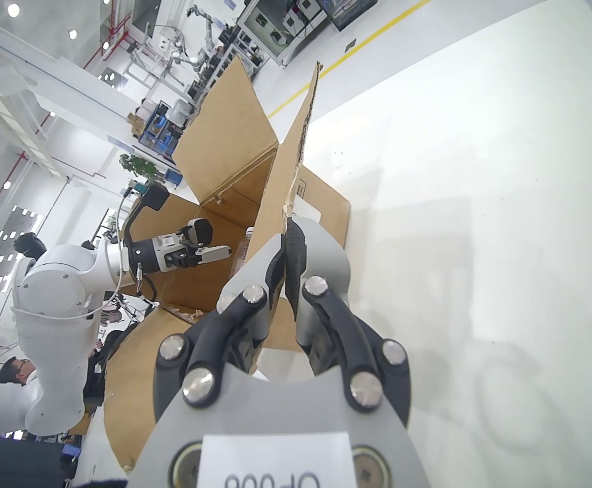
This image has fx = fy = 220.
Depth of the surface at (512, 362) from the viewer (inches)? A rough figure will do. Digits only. 6
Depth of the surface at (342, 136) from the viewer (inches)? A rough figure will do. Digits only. 18
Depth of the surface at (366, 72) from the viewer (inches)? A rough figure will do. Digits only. 64
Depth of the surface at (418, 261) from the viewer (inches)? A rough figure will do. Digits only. 10
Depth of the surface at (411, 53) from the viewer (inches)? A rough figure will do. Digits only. 52
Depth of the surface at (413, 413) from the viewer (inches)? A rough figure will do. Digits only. 8
